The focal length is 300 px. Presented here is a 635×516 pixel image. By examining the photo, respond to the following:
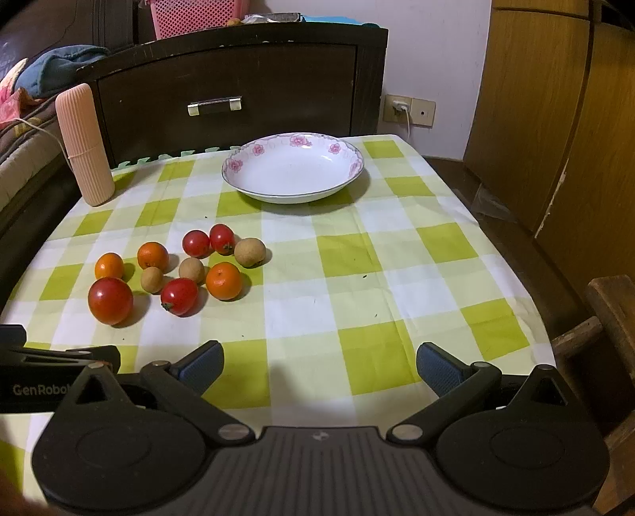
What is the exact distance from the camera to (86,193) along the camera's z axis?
1.074 feet

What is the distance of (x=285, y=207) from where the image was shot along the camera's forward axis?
343mm

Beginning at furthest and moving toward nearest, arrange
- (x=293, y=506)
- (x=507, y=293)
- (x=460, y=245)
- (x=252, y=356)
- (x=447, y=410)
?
(x=460, y=245) > (x=507, y=293) > (x=252, y=356) > (x=447, y=410) > (x=293, y=506)

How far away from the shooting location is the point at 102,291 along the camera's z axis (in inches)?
7.82

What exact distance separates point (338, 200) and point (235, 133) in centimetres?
24.4

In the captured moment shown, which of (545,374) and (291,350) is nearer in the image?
(545,374)

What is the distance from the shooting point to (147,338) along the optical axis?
216mm

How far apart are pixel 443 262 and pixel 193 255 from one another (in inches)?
9.88

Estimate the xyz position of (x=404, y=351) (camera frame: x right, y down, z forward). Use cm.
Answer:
(6.5, 5.8, 21.7)

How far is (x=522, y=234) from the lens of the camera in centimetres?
64.8

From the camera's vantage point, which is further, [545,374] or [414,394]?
[414,394]

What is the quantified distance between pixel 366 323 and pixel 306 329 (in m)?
0.048

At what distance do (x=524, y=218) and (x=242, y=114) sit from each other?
2.317 ft

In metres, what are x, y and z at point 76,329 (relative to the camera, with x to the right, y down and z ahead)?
(-0.234, 0.052, 0.211)

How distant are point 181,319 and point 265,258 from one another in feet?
0.328

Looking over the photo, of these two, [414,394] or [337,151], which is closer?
[414,394]

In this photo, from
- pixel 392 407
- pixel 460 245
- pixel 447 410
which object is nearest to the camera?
pixel 447 410

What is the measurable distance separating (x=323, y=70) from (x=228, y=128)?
0.184m

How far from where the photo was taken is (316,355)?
21.6 centimetres

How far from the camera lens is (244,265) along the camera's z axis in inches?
10.67

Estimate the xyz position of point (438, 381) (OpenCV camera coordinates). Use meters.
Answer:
(0.047, 0.042, 0.106)

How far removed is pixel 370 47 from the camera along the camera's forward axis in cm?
35.7

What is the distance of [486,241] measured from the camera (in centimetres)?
30.0
